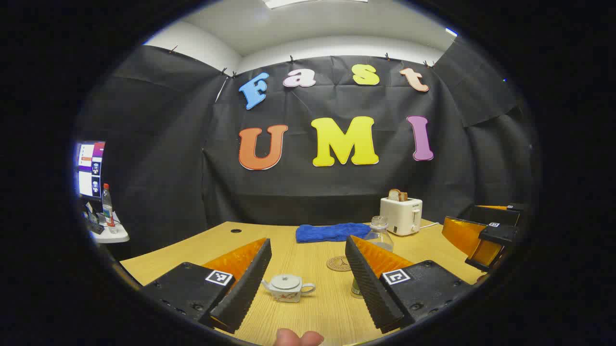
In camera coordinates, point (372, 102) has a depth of 77 cm.
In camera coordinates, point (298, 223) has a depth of 77 cm.
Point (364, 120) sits 77 cm from the camera.
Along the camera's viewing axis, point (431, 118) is 65 cm out.
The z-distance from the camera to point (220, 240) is 49 cm.
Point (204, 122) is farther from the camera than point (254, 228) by 18 cm.
